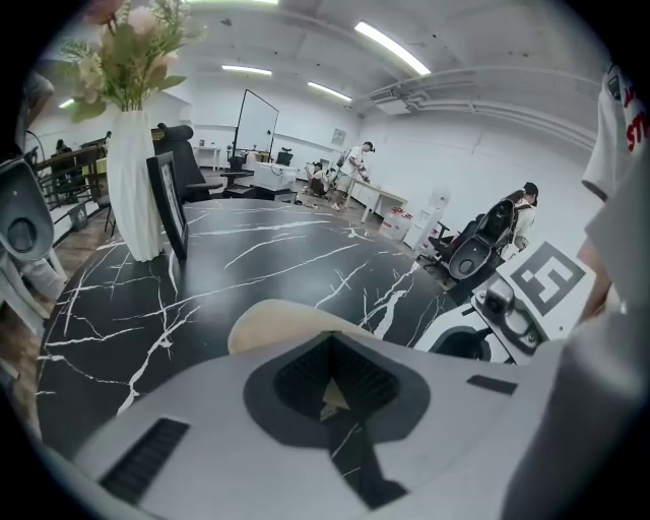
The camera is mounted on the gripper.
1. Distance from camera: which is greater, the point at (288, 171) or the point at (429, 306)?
point at (288, 171)
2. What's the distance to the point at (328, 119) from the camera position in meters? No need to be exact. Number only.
4.2
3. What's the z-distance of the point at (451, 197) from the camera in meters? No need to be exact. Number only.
2.3
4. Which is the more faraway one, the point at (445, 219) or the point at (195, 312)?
point at (445, 219)
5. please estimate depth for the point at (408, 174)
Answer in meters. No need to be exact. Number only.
3.0
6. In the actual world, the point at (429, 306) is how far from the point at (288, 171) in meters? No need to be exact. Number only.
1.7
